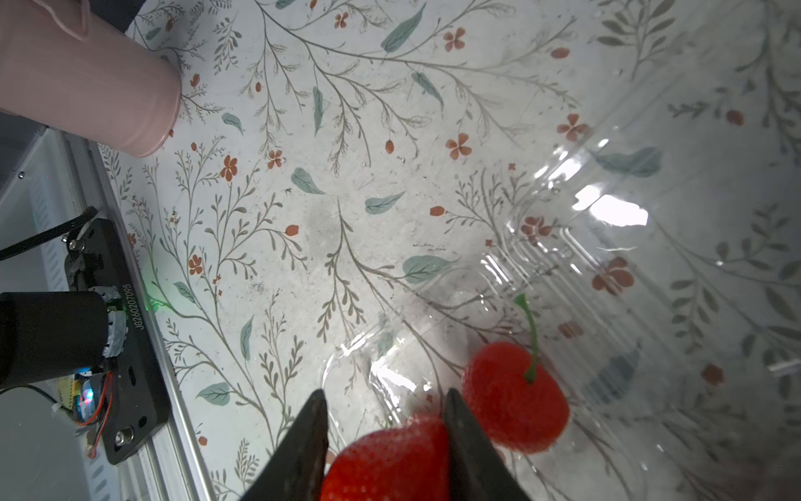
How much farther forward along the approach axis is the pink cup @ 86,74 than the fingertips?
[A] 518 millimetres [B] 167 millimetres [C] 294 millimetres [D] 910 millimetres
[B] 167 millimetres

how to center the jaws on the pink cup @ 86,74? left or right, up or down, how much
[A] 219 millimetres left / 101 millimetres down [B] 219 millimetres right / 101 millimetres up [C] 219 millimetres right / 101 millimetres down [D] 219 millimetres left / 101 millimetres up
[D] 219 millimetres left / 101 millimetres up

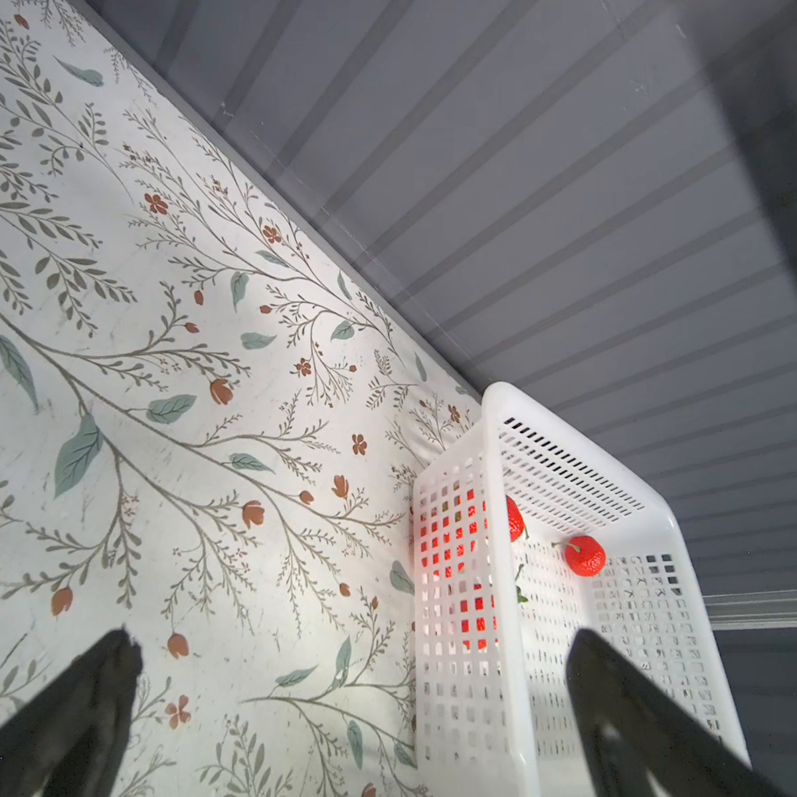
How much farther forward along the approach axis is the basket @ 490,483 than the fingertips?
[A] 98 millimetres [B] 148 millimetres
[B] 148 millimetres

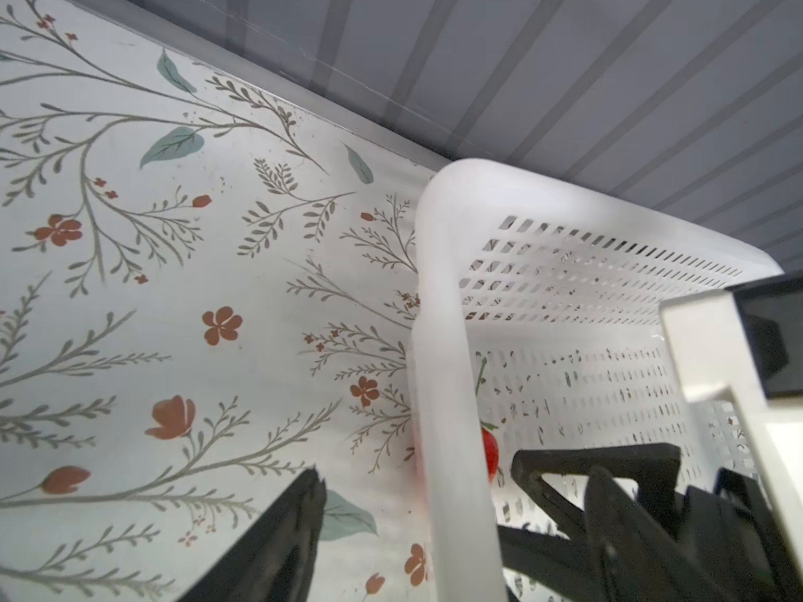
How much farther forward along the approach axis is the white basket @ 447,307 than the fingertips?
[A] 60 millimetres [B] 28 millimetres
[B] 28 millimetres

